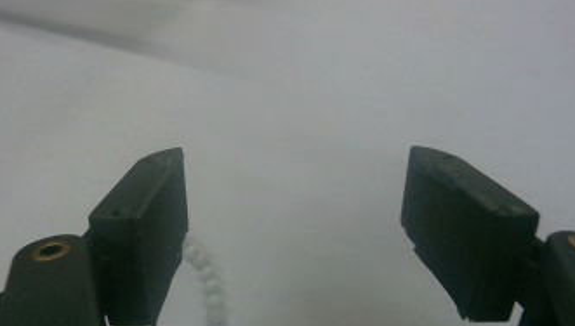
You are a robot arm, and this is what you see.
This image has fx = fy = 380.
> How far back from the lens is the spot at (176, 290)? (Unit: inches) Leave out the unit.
5.6
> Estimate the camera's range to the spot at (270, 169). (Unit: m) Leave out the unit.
0.177
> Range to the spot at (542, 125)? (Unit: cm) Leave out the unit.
19.4
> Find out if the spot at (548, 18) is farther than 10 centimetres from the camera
Yes
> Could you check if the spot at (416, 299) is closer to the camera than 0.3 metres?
Yes
